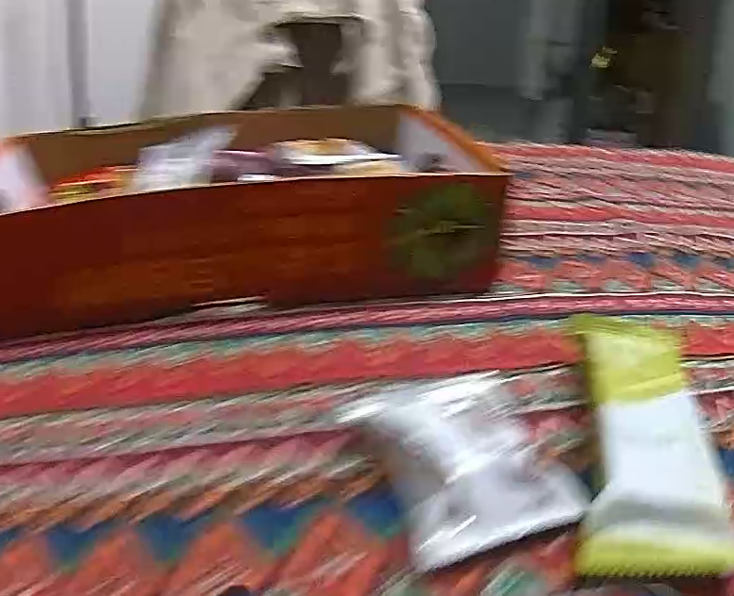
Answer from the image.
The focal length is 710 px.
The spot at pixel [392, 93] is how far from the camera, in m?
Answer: 1.311
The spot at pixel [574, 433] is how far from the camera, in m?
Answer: 0.269
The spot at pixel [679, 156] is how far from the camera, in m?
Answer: 0.757
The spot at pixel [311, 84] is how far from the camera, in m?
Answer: 1.317
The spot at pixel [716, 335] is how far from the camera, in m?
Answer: 0.355
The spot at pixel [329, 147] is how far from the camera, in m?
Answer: 0.477
